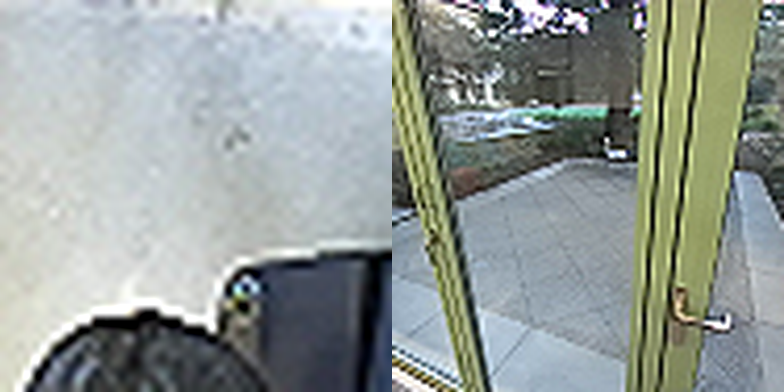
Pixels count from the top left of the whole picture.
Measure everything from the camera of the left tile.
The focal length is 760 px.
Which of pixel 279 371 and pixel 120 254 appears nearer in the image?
pixel 279 371

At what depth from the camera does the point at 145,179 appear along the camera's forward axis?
1.56 metres

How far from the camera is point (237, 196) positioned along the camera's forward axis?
136.8 centimetres

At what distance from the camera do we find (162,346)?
0.69 metres

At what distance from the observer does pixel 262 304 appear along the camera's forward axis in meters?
0.99

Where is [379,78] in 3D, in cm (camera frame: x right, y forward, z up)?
(29.5, 118.4, 18.9)

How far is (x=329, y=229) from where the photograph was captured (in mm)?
1206

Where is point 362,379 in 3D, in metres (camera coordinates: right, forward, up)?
(0.192, 0.851, -0.212)

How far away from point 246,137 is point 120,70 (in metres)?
0.43

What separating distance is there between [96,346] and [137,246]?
2.730ft

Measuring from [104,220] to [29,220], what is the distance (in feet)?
0.90

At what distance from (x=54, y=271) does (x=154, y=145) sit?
384 mm

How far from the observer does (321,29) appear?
1.29m

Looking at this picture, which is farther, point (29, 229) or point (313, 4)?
point (29, 229)

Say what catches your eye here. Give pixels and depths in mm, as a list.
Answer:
- grey floor (70,112): 1782 mm

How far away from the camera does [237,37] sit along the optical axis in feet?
4.72

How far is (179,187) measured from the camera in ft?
4.86

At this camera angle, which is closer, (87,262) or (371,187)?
(371,187)
